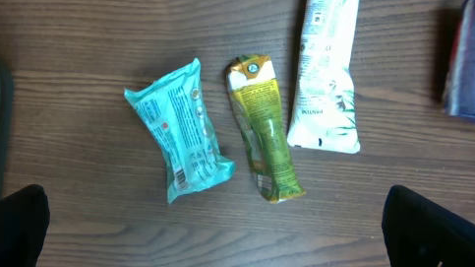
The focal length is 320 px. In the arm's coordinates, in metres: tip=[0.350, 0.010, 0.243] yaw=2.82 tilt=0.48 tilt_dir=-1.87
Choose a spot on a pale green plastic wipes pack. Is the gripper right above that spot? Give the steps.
Pale green plastic wipes pack: at (167, 104)
Spot straight below the gripper: (210, 130)
Gap right in the image: about -0.042 m
Gap up in the image: about 0.025 m
Image right, in the arm's axes = (cos(yaw), sin(yaw)) = (cos(2.82), sin(2.82)) = (-0.949, 0.316)
Image up, in the arm's axes = (-sin(yaw), cos(yaw)) = (-0.316, -0.949)
Move = gap right * image right + gap up * image up = -0.042 * (-0.949, 0.316) + 0.025 * (-0.316, -0.949) = (0.032, -0.037) m
New position = tip + move = (0.350, 0.010) + (0.032, -0.037) = (0.382, -0.027) m
Length of the move = sqrt(0.032^2 + (-0.037)^2) = 0.049 m
Lined up (within 0.02 m)? 0.049 >= 0.02, so no
